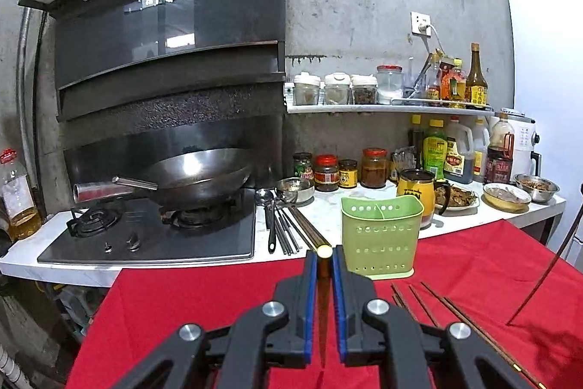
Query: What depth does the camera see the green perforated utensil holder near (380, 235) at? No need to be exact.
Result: Around 423 mm.
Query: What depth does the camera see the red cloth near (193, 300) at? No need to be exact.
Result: Around 395 mm.
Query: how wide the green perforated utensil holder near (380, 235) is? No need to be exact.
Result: Best guess: 132 mm.
